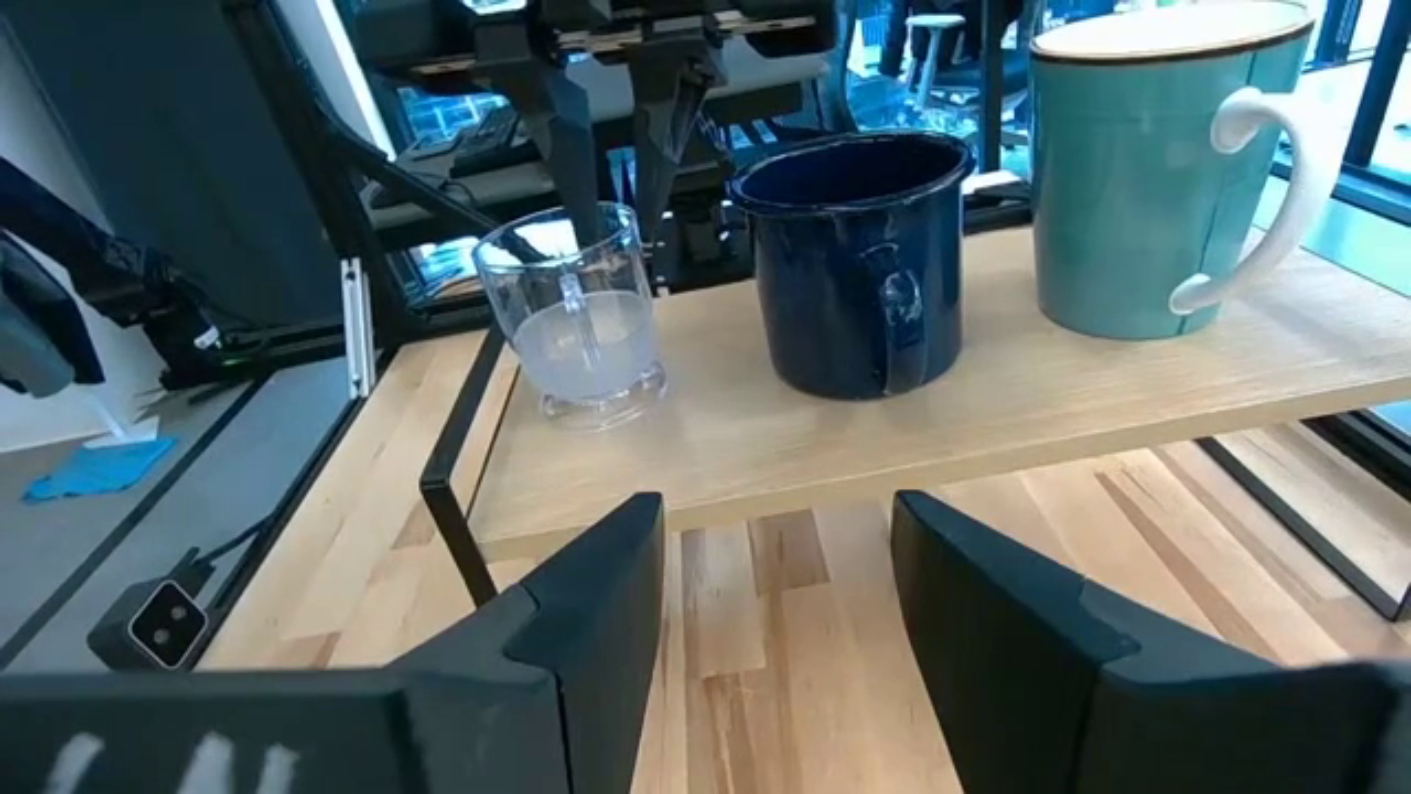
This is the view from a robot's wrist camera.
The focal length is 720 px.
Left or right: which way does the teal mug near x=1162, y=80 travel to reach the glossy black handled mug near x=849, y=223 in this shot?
left
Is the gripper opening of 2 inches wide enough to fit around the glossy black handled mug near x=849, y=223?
Nope
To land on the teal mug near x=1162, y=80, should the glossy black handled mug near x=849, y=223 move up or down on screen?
up
